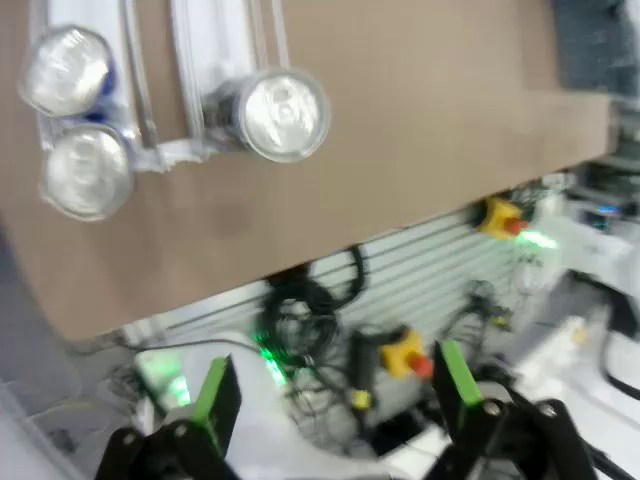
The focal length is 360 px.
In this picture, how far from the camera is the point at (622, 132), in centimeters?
The point at (622, 132) sits about 198.1 cm away.

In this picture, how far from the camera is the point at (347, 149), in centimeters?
The point at (347, 149) sits about 38.5 cm away.

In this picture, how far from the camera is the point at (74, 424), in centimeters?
The point at (74, 424) sits about 118.8 cm away.

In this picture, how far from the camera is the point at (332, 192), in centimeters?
The point at (332, 192) sits about 39.5 cm away.

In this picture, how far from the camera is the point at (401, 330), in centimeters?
The point at (401, 330) sits about 72.4 cm away.

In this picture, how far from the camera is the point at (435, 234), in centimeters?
The point at (435, 234) sits about 69.1 cm away.

